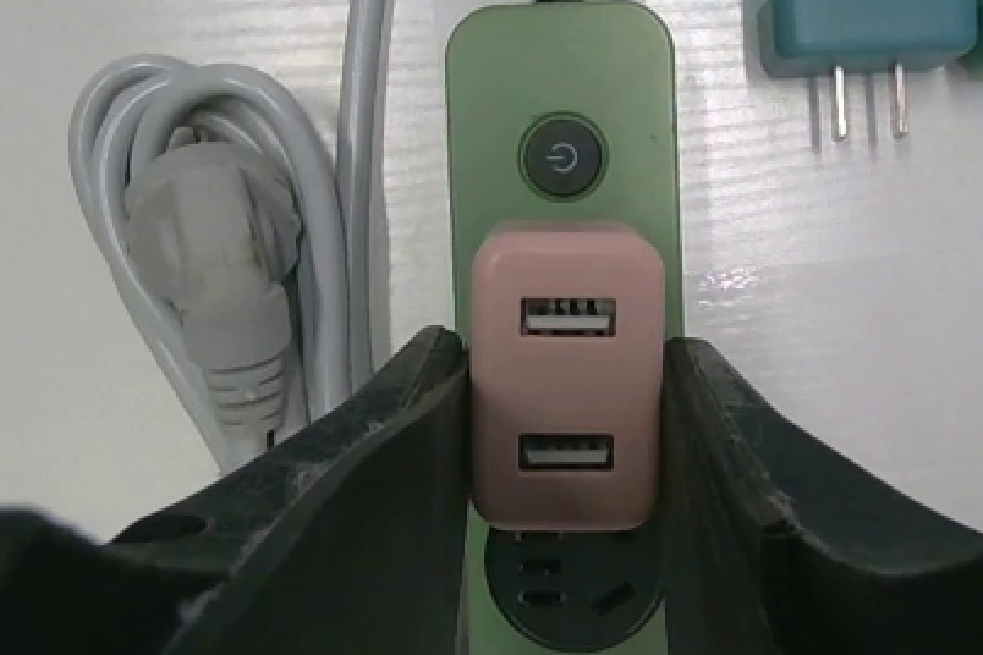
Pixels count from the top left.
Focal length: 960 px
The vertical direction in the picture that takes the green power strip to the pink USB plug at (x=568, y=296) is down.
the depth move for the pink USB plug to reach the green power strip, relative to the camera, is farther
